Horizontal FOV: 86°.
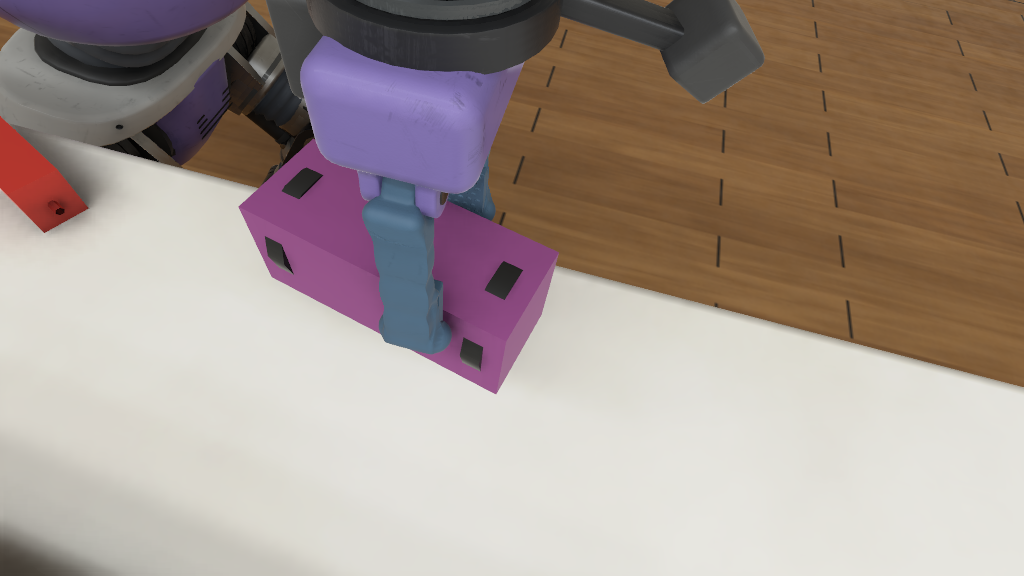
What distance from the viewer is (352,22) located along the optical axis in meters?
0.129

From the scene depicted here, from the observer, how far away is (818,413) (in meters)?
0.377

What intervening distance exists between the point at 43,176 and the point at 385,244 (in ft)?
1.105

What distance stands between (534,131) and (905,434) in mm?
1387

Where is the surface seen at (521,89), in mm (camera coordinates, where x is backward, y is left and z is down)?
(-1727, -30, -620)

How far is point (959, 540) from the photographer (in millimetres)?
340

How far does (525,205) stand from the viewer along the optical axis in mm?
1467

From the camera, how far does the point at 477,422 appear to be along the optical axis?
1.148 ft

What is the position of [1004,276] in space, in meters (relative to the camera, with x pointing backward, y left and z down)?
(-1.500, -1.335, -0.031)

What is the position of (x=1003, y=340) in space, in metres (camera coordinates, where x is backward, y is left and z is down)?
(-1.381, -1.227, 0.131)

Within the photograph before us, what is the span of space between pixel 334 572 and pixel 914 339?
1.513 m

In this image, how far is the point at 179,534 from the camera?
29.9 cm

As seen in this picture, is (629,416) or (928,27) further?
(928,27)

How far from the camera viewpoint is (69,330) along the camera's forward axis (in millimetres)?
356

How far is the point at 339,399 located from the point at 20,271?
0.240 m

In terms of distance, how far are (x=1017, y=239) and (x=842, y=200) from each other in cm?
50.5

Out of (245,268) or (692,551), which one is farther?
(245,268)

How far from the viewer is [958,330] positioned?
1.384 meters

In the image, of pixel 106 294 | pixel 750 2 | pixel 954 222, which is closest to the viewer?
pixel 106 294

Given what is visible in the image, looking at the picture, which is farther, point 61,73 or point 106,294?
point 61,73

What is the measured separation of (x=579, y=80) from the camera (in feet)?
5.844

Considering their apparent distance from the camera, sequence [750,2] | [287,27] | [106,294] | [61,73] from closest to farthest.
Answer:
[287,27] → [106,294] → [61,73] → [750,2]

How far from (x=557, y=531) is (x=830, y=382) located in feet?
0.735
